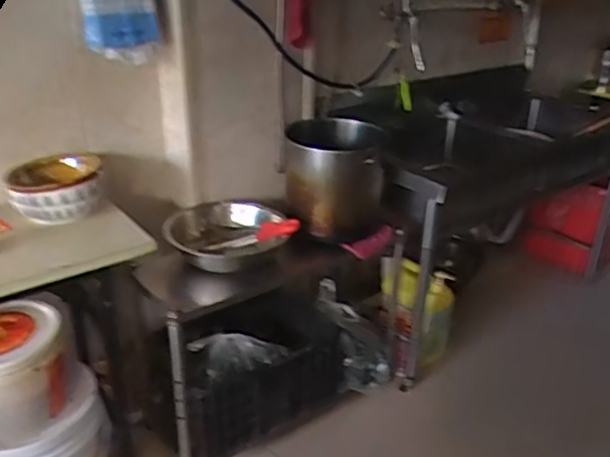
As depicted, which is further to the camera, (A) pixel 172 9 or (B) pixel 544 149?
(B) pixel 544 149

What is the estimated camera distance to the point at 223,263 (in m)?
1.567

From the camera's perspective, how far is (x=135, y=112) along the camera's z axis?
65.92 inches

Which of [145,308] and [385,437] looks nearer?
[145,308]

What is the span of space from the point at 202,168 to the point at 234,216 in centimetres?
23.1

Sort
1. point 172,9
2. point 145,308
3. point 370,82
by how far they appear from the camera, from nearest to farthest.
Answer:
point 172,9
point 145,308
point 370,82

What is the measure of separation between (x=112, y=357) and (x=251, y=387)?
1.360ft

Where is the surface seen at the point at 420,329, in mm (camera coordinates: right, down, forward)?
(386, 338, 1992)

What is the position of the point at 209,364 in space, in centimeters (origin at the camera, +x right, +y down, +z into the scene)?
(-27.4, 39.0, 171.5)

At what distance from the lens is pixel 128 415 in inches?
67.29

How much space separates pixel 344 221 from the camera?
5.604ft

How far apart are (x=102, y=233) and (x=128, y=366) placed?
0.476 m

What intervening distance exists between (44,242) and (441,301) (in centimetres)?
128.8

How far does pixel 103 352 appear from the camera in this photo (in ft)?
5.538

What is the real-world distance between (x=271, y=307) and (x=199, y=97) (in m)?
0.644

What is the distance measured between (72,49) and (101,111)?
186 millimetres

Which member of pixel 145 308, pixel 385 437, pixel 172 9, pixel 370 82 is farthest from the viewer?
pixel 370 82

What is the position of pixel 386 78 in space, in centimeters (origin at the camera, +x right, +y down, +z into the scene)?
(28.8, -52.8, 209.9)

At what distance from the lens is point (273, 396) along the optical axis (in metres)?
1.672

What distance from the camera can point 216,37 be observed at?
157.2 centimetres

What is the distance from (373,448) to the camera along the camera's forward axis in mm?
1833

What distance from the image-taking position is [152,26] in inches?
57.84

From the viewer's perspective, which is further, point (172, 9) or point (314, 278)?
point (314, 278)
